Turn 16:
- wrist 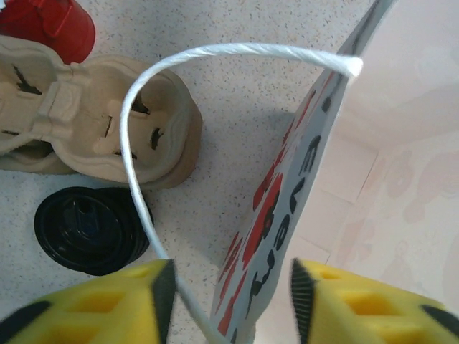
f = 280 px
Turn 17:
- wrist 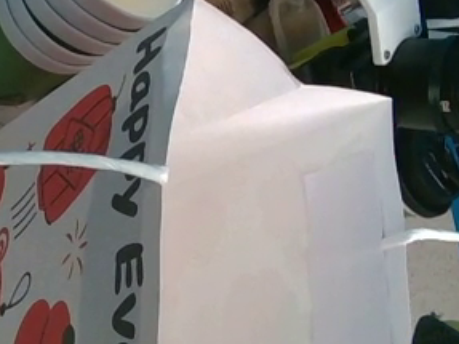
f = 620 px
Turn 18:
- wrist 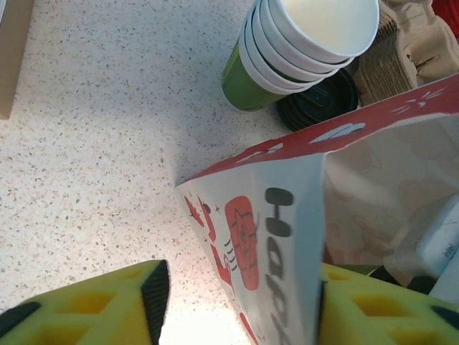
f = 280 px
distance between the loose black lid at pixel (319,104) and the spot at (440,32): 7.2 in
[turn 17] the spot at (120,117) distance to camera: 8.2 in
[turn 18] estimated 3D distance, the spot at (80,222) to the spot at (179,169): 4.6 in
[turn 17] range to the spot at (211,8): 8.1 in
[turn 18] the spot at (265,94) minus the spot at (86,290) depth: 7.9 in
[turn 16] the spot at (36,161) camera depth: 9.9 in
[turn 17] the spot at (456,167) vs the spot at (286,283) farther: the spot at (456,167)
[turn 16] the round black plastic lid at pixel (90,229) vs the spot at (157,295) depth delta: 8.3 in
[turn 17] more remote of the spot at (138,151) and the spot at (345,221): the spot at (345,221)
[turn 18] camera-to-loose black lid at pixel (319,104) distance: 13.5 in
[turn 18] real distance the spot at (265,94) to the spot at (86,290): 9.4 in
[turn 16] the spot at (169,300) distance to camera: 3.8 in
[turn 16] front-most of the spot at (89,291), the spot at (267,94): the spot at (89,291)
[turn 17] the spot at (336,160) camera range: 10.5 in
